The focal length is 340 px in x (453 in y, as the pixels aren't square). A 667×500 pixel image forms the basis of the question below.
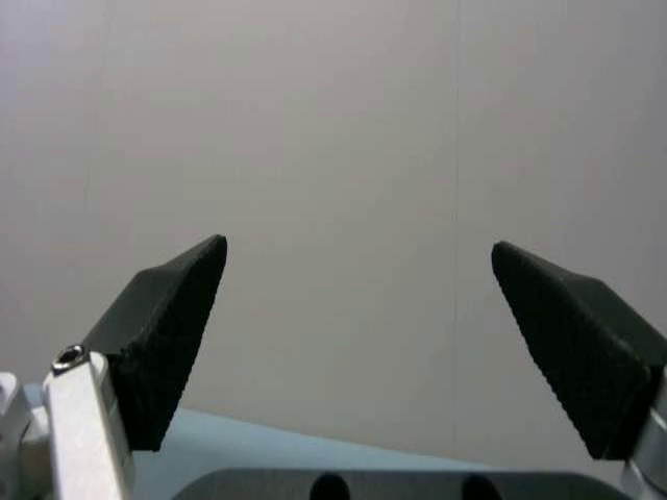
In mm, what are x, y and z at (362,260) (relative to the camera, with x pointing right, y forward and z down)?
(84, 902, 18)

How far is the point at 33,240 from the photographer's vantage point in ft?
3.589

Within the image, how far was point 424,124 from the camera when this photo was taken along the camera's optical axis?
0.893 metres

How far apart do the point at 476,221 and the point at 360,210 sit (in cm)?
29.8

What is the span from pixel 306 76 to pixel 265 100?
0.434ft

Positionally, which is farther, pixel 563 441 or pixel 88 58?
pixel 88 58

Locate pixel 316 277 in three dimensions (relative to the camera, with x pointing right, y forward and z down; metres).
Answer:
(-0.039, 0.918, 0.052)

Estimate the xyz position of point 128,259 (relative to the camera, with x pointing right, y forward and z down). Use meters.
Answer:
(-0.610, 1.014, 0.018)

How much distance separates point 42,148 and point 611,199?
1.676m

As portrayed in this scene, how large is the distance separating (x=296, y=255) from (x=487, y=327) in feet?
1.671

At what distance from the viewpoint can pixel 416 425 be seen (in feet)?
2.764

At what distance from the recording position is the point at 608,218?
790mm

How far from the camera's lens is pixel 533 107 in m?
0.845

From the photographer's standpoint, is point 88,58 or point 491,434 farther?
point 88,58

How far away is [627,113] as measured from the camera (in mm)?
797

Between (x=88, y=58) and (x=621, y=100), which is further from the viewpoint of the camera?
(x=88, y=58)

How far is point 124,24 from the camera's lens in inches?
43.78

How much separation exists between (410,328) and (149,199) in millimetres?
818

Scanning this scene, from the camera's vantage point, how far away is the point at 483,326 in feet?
2.744

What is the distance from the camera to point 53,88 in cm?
114.0

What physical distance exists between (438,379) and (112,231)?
100.8 cm
